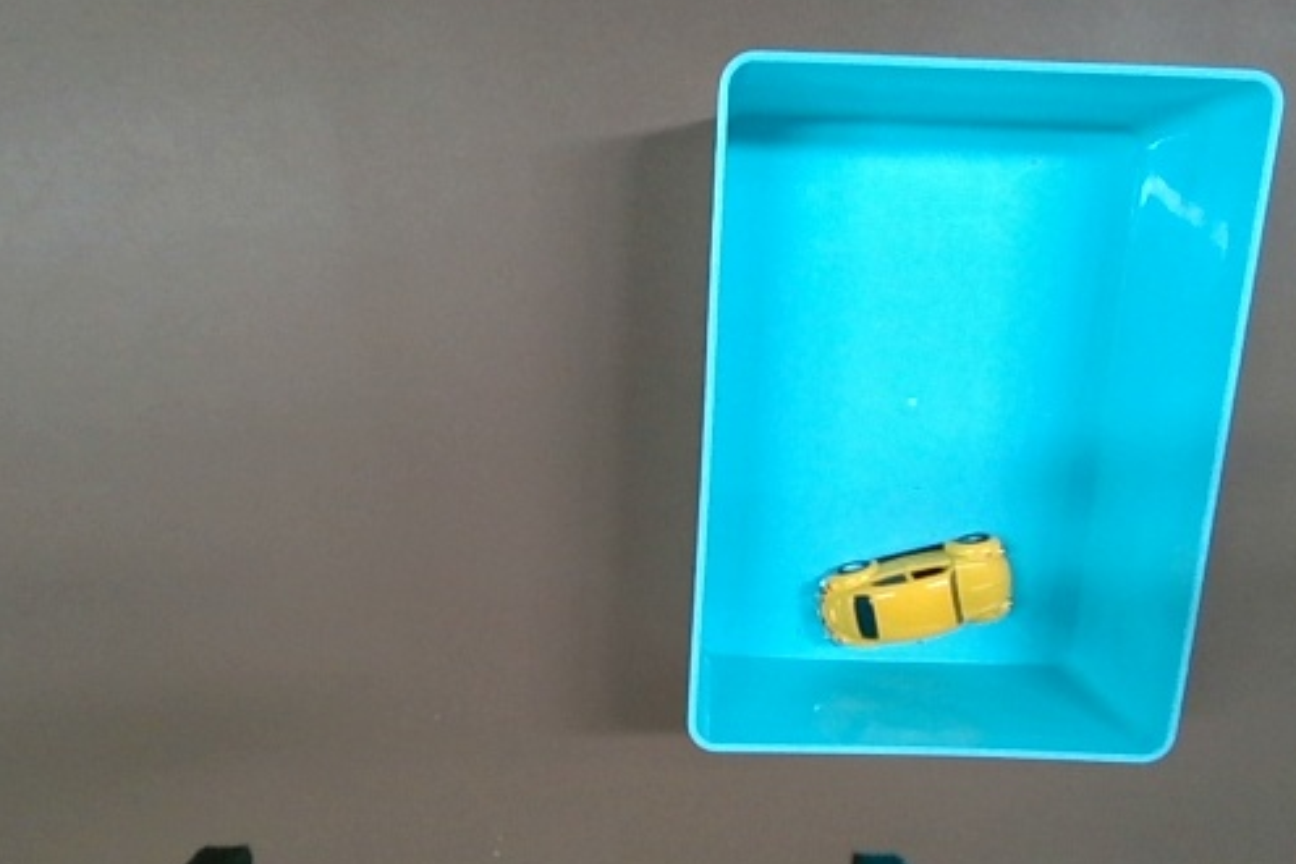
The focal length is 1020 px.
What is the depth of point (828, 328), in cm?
55.2
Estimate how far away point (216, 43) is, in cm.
51.9
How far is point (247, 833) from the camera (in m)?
0.62
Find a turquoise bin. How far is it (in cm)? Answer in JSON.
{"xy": [980, 265], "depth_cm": 54.4}
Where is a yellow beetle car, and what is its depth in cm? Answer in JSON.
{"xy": [922, 593], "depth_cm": 54.9}
